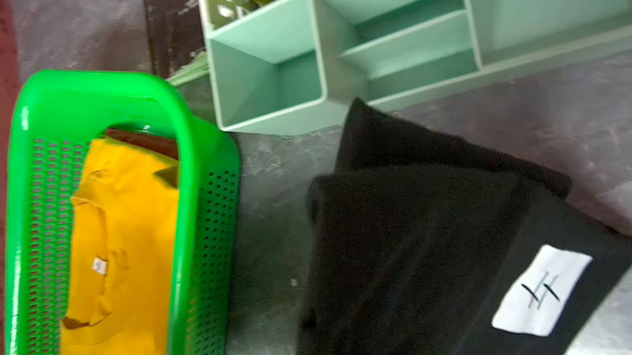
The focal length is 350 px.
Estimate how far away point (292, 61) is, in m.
0.301
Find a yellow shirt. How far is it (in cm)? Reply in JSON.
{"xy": [126, 200], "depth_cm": 36.3}
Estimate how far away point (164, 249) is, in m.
0.315
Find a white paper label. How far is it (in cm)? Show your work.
Pixel: (535, 298)
Opposite edges: (517, 332), (563, 250)
Span in the image = √((563 − 517)² + (332 − 250)²) = 94 px
Real span ≈ 4.7 cm
Depth = focal length × real span / span in the image = 350 × 4.7 / 94 = 17.5 cm
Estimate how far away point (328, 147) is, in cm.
29.7
